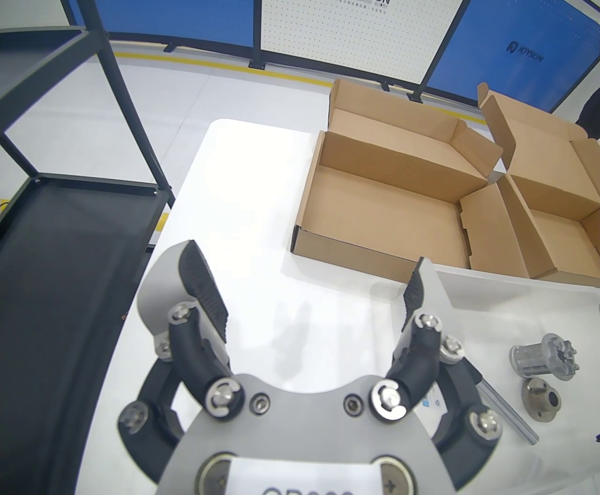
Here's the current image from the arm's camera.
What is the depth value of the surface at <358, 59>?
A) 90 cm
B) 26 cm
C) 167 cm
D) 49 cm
C) 167 cm
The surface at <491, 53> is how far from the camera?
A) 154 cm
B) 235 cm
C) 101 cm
A) 154 cm
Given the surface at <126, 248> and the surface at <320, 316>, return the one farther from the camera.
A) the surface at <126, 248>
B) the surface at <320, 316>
A) the surface at <126, 248>
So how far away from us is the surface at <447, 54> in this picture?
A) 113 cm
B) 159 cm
B) 159 cm
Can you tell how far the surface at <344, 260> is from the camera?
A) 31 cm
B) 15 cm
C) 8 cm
A) 31 cm
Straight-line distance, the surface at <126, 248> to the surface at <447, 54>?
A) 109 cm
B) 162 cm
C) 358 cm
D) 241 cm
D) 241 cm
